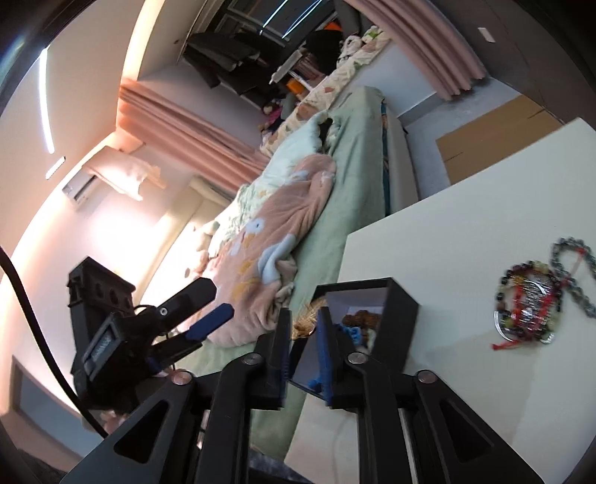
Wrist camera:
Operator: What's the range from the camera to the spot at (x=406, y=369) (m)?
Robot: That's 0.178 m.
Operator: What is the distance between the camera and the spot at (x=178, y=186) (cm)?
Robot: Approximately 230.0 cm.
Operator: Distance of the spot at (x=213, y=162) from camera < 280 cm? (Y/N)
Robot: Y.
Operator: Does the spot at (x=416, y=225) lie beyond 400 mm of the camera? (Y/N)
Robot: N.
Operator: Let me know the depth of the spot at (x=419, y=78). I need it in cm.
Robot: Depth: 105.1 cm.
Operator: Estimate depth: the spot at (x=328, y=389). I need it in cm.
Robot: It's about 6.6 cm away.
